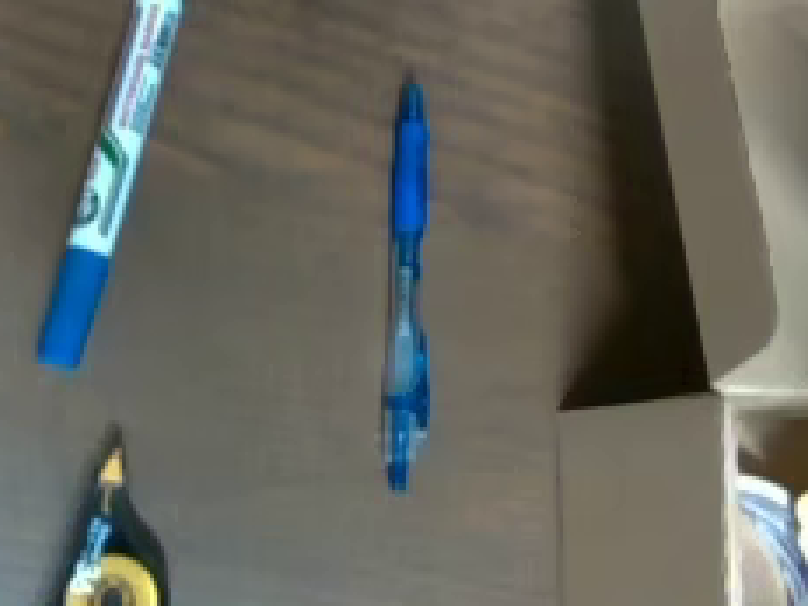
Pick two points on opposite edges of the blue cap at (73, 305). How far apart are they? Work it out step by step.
True size ≈ 3.9 cm
Edge pixels: (54, 367), (90, 253)
Apparent size = sqrt((90 - 54)^2 + (367 - 253)^2) = 120 px
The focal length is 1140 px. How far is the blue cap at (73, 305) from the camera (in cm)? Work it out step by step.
Depth = focal length * true size / apparent size = 1140 * 3.9 / 120 = 37.0 cm
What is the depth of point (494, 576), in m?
0.395
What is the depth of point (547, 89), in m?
0.421
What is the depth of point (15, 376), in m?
0.374
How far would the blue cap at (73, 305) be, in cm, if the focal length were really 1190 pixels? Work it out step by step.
Depth = focal length * true size / apparent size = 1190 * 3.9 / 120 = 38.7 cm
